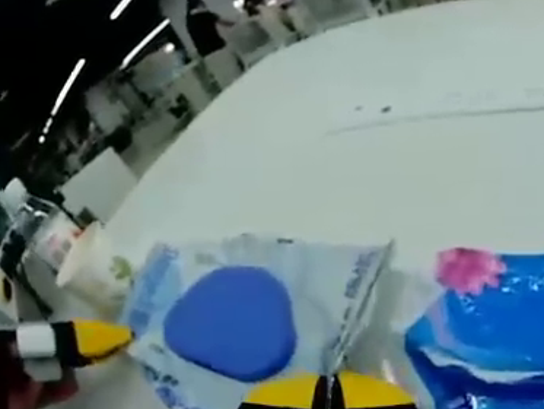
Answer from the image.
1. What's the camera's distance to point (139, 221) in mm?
439
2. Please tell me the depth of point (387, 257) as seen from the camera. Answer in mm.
163
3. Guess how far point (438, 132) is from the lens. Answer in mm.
222
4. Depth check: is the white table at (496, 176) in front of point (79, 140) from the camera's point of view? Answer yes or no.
yes
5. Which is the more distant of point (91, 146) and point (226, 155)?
point (91, 146)
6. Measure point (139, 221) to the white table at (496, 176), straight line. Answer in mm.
445
